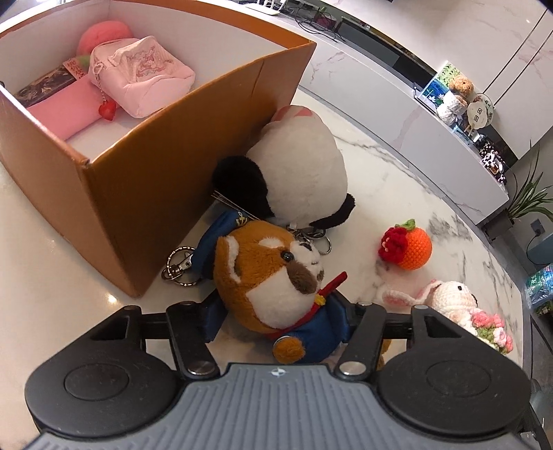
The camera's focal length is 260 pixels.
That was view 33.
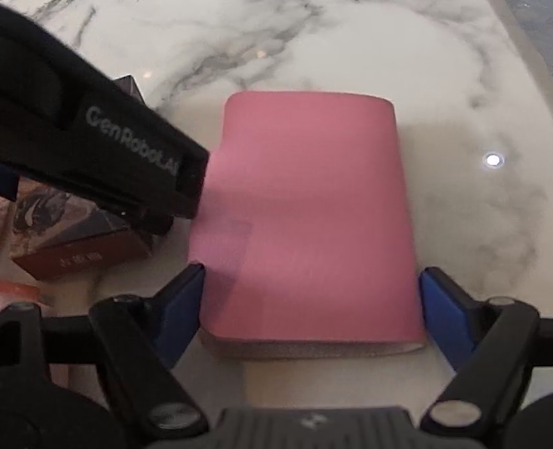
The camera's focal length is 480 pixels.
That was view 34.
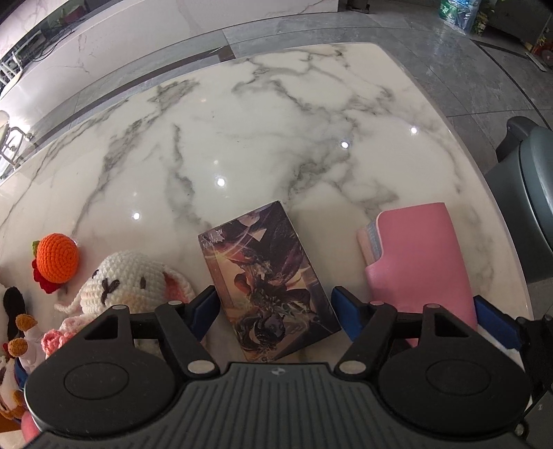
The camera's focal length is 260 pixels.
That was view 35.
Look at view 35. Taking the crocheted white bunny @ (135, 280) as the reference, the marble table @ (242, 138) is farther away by 0.075 m.
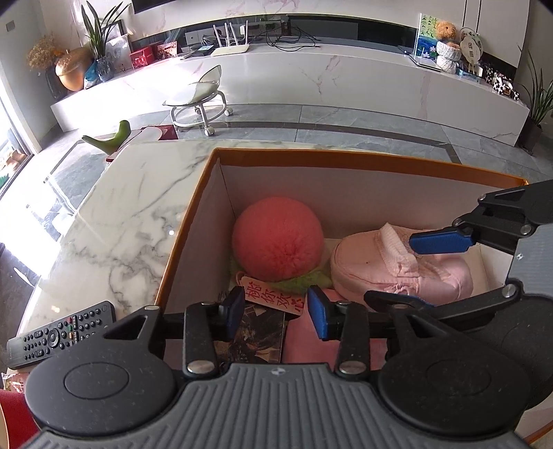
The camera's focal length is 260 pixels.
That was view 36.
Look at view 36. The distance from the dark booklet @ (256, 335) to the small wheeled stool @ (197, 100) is 1.111 m.
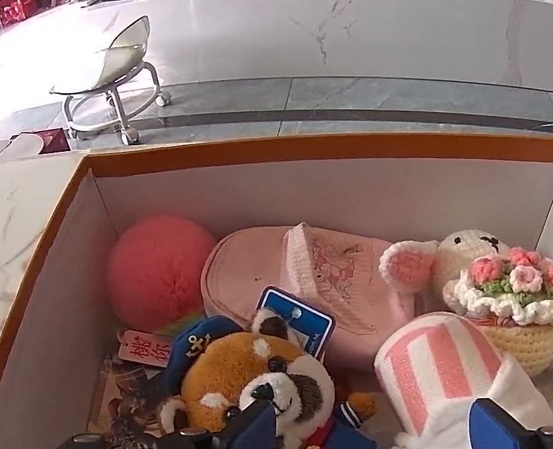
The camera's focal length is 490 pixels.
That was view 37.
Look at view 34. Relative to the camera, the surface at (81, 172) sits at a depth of 0.098 m.
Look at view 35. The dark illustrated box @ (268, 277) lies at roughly 0.138 m from the camera.
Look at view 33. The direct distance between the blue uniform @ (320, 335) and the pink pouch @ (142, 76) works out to 0.256 m.
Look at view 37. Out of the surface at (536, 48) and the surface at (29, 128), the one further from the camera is the surface at (29, 128).
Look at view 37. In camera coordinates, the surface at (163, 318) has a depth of 0.269 m.
